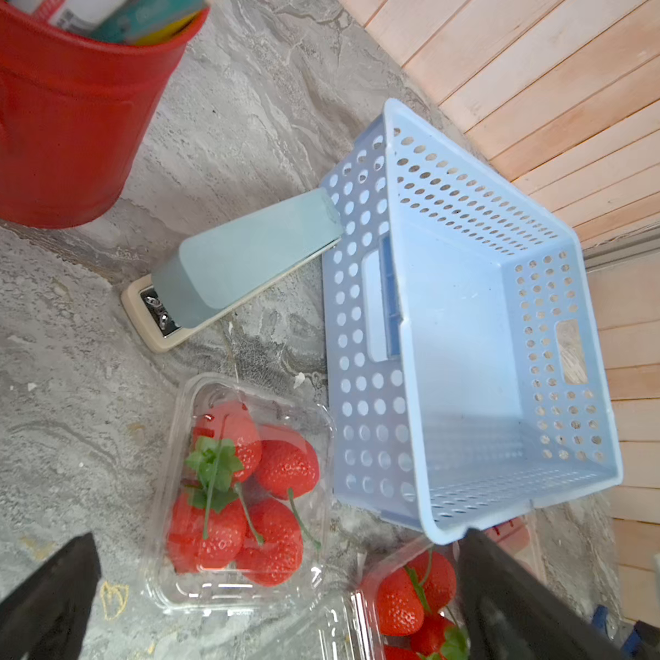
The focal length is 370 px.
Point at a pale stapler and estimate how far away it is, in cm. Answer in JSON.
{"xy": [243, 262], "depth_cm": 17.7}
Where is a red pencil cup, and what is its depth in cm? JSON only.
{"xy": [25, 131], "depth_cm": 12.3}
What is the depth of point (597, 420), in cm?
37.6
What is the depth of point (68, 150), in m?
0.136
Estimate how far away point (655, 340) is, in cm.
63.0
